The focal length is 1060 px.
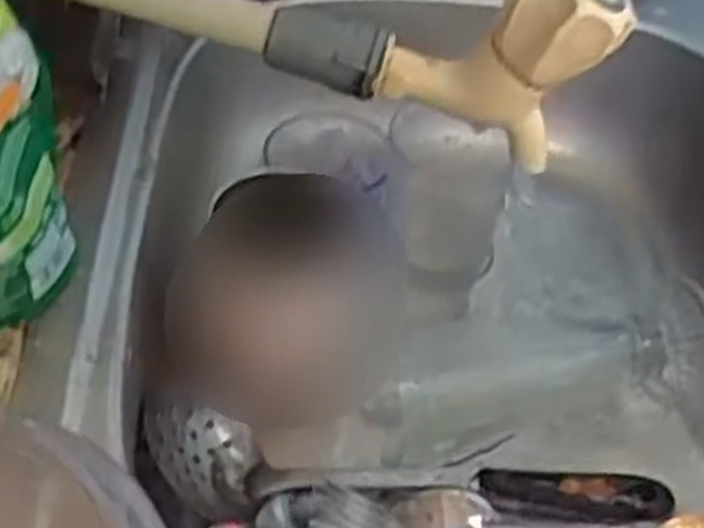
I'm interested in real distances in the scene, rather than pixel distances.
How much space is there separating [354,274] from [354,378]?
8.2cm

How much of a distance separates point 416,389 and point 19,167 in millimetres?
238

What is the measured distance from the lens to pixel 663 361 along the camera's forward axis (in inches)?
24.70

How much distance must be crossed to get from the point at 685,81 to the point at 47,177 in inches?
19.34

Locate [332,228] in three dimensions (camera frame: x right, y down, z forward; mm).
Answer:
(-12, -20, 629)

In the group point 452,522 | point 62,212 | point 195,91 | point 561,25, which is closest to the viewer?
point 561,25

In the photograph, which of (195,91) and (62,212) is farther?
(195,91)

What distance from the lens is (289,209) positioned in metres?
0.609

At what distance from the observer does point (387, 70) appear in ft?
1.592

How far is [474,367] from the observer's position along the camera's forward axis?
1.947ft

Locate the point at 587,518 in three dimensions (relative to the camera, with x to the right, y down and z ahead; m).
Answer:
(0.129, 0.140, 0.579)

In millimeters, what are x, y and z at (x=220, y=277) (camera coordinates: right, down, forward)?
(-80, 8, 631)

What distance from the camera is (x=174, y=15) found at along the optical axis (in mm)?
489

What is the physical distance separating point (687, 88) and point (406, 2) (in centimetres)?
21.7

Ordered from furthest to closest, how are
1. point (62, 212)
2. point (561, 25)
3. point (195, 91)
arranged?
1. point (195, 91)
2. point (62, 212)
3. point (561, 25)

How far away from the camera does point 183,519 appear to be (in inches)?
21.77

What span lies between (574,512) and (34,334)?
305mm

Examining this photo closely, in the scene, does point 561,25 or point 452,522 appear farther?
point 452,522

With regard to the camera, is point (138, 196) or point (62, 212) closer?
point (62, 212)

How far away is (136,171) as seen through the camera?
0.590 metres

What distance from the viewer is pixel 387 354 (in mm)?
693

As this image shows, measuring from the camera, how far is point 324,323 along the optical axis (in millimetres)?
671

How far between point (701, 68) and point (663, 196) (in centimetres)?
9.5
